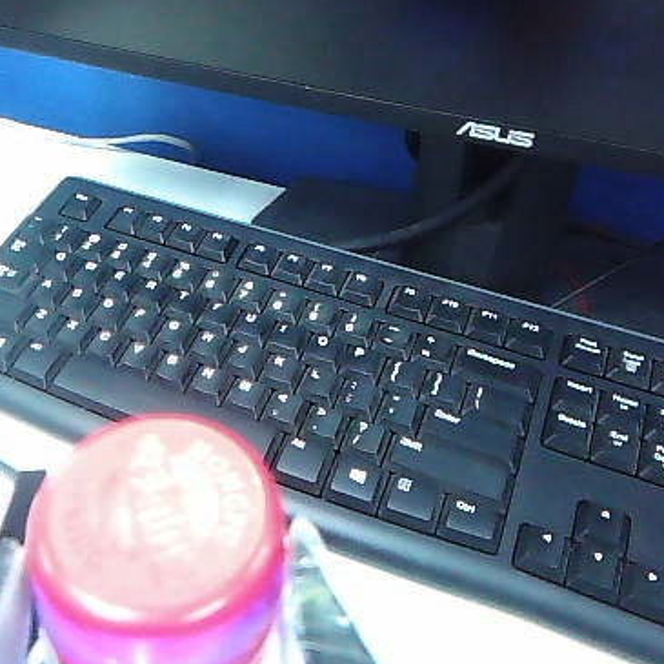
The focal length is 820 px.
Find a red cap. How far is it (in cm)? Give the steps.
Position in the image: (155, 535)
Opposite edges: (28, 542), (284, 542)
Size in the image = 284 - 28 = 256 px
Real size ≈ 2.8 cm
Depth = focal length * real size / size in the image = 820 * 2.8 / 256 = 9.0 cm
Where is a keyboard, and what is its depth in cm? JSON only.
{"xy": [584, 475], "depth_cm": 34.5}
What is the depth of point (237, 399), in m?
0.380
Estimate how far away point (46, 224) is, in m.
0.475
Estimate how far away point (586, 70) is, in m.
0.315
